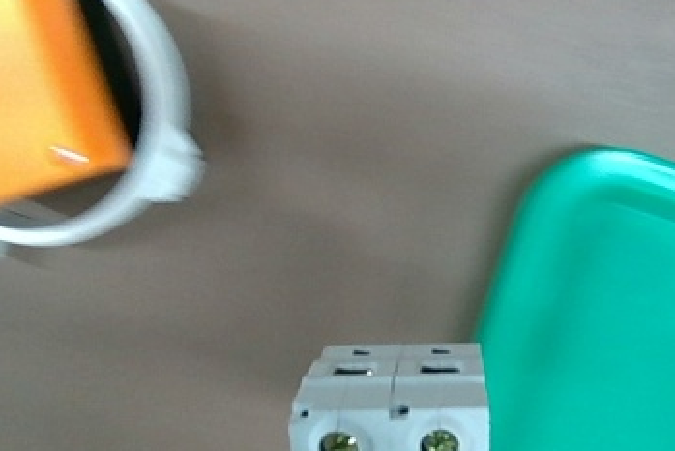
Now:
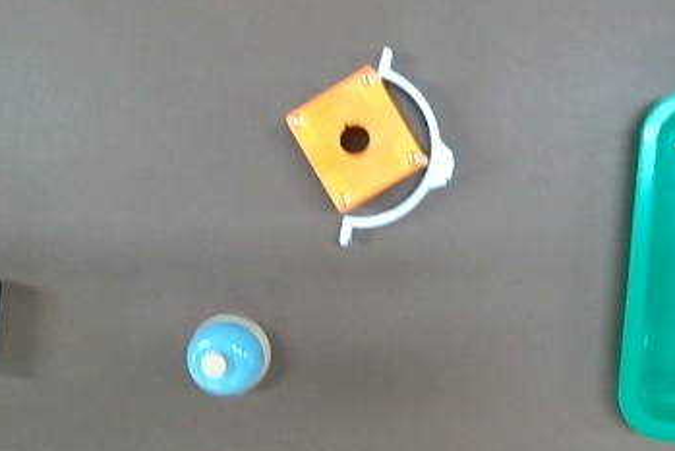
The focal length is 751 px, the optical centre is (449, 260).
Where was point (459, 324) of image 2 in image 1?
[165, 428]
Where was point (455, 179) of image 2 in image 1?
[195, 195]
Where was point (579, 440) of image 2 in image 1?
out of view
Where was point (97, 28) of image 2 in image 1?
out of view
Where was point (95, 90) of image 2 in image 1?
out of view
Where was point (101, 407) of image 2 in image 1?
out of view
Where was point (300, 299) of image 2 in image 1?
out of view
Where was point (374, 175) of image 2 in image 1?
out of view
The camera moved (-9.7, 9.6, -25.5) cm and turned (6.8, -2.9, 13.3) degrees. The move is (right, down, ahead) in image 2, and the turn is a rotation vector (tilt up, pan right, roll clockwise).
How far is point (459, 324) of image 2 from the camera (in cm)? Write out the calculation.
Same point in image 1: (165, 428)
Lens distortion: small
Corrected for the turn = (165, 428) rotated by (-6.8, 2.9, -13.3) degrees = (255, 579)
Parallax in y = 579 - 324 = 255 px
Pixels from centre = 579 - 260 = 319 px
Depth = (focal length * move down - pixels from centre * move ahead) / parallax = (751 * 9.6 - 319 * (-25.5)) / 255 = (7209.6 - (-8134.5)) / 255 = 15344.1 / 255 = 60.2 cm
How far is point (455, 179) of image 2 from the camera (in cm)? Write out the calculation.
Same point in image 1: (195, 195)
Lens distortion: small
Corrected for the turn = (195, 195) rotated by (-6.8, 2.9, -13.3) degrees = (238, 339)
Parallax in x = 238 - 455 = -217 px
Pixels from centre = 238 - 449 = -211 px
Depth = (focal length * move right - pixels from centre * move ahead) / parallax = (751 * (-9.7) - (-211) * (-25.5)) / (-217) = (-7284.7 - 5380.5) / (-217) = -12665.2 / (-217) = 58.4 cm
